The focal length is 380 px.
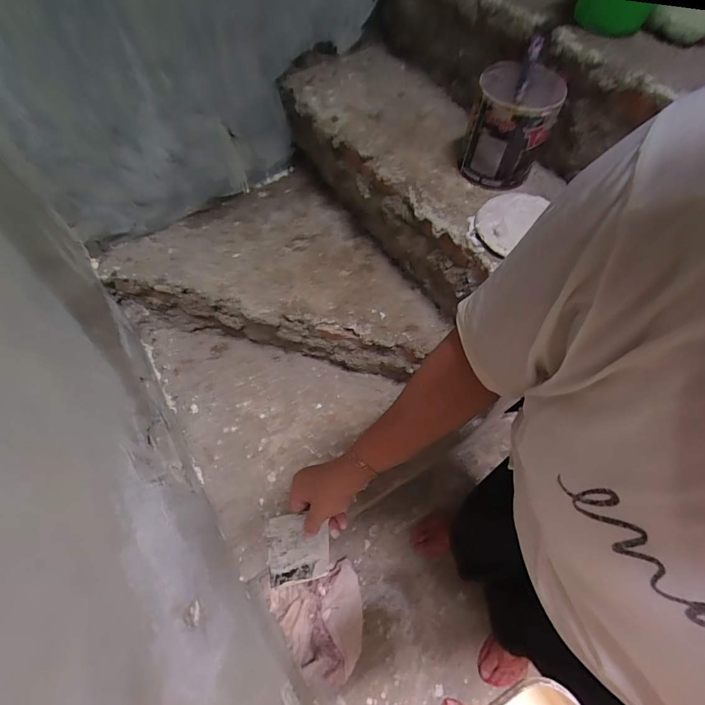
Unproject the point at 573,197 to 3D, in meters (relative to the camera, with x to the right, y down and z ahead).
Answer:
(0.138, -0.097, 0.234)

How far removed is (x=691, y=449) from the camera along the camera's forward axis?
18.8cm

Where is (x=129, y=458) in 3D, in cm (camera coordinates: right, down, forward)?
(-32.6, 15.4, 55.0)

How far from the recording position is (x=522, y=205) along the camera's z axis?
2.282ft

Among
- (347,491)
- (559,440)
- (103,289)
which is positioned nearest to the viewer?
(559,440)

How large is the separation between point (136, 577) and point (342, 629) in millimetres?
647

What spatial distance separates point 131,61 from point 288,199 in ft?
1.41

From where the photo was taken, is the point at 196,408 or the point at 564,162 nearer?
the point at 564,162

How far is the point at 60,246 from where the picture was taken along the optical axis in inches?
29.31

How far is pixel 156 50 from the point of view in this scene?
0.67m

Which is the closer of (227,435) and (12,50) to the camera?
(12,50)

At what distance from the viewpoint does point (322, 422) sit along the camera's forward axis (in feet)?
3.02

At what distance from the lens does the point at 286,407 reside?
95.1 centimetres

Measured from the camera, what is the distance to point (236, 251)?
0.92 metres

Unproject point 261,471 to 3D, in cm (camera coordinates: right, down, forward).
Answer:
(-21.1, 27.7, 87.5)

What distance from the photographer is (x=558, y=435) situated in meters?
0.26

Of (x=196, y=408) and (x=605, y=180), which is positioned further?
(x=196, y=408)

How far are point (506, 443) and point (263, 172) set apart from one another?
3.374 ft

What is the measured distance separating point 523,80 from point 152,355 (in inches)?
39.67

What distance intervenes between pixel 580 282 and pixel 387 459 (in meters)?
0.28

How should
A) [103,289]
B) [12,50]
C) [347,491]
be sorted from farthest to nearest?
[103,289] > [12,50] > [347,491]

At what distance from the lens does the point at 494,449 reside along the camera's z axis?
43.80 inches

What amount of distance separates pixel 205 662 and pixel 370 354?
1.975 feet
